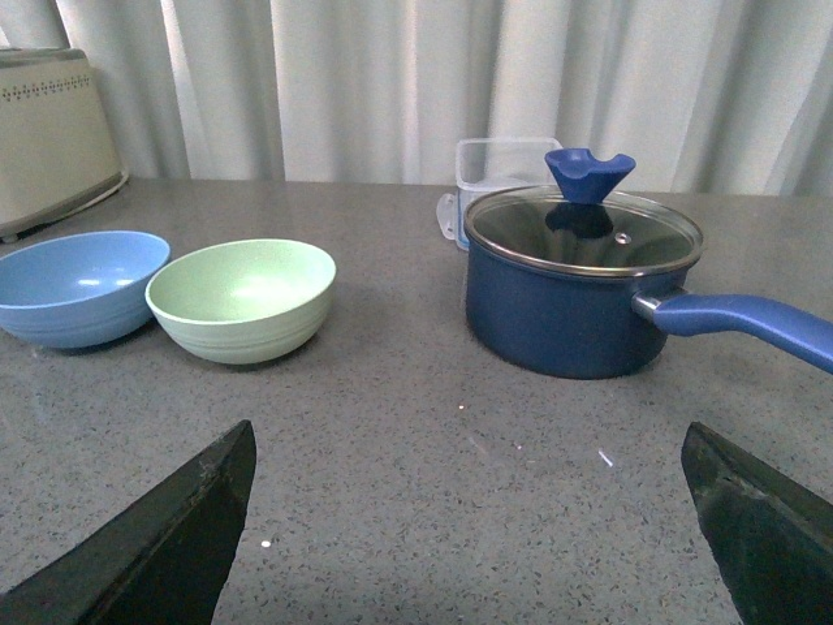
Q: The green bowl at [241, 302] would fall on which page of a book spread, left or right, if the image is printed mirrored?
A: Right.
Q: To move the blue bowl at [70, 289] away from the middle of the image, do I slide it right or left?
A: Left.
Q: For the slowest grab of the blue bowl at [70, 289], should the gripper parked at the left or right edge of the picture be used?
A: Right.
